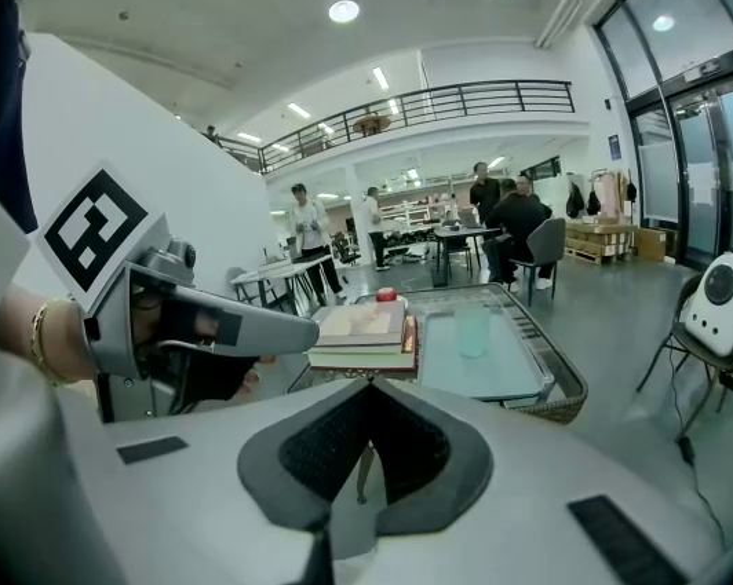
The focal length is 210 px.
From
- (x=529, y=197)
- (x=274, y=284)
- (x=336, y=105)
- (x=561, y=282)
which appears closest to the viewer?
(x=529, y=197)

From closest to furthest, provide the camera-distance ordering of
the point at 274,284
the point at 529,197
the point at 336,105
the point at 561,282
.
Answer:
the point at 529,197 < the point at 561,282 < the point at 274,284 < the point at 336,105

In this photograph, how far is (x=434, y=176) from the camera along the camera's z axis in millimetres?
4267

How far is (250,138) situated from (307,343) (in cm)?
644.3

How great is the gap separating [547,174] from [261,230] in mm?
6349

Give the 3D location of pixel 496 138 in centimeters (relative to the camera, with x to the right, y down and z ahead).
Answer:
(257.4, -300.1, 306.6)

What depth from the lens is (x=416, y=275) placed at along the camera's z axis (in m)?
3.209

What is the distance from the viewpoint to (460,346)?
0.453 meters

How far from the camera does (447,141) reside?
3.294 meters

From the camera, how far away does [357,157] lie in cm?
382.8

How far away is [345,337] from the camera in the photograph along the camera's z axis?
435 mm

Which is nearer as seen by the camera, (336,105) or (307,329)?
(307,329)

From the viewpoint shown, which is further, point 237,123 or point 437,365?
point 237,123

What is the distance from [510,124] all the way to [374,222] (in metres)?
3.410

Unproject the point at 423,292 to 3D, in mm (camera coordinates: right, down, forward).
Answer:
(242, 1, 866)

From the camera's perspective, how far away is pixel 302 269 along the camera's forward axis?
152.5 cm

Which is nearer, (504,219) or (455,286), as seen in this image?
(455,286)

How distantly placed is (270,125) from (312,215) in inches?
159.16

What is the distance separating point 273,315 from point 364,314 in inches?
14.85

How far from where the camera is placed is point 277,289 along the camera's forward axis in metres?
3.049

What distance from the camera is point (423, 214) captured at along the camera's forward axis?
170.15 inches

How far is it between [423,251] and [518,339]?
3987 mm

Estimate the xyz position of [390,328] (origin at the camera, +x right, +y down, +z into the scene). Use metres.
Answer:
(0.048, 0.073, 0.418)
